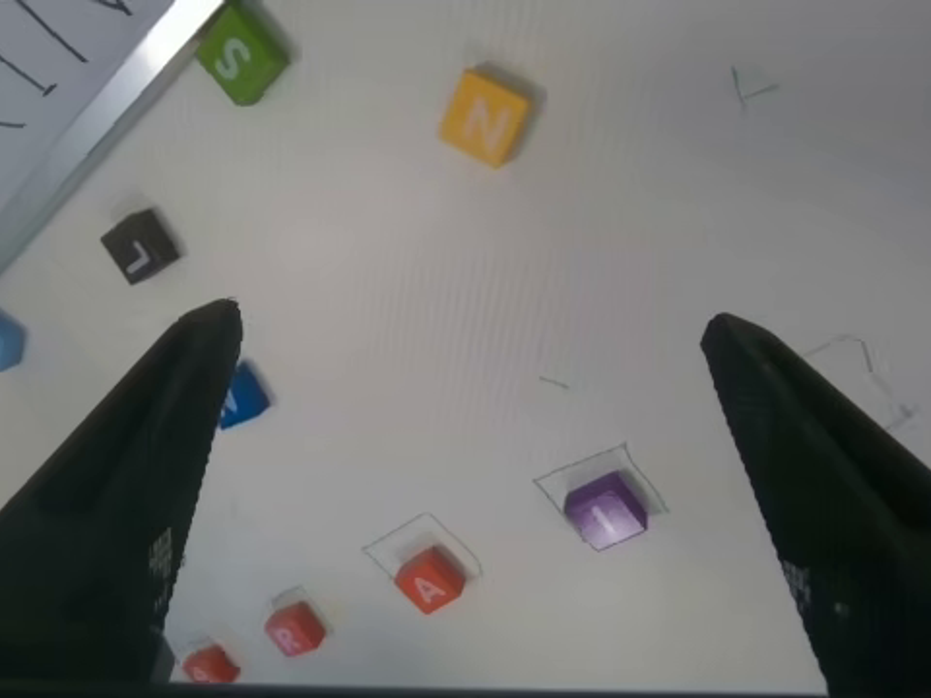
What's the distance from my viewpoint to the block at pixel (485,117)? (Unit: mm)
252 mm
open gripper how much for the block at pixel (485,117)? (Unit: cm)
3.0 cm
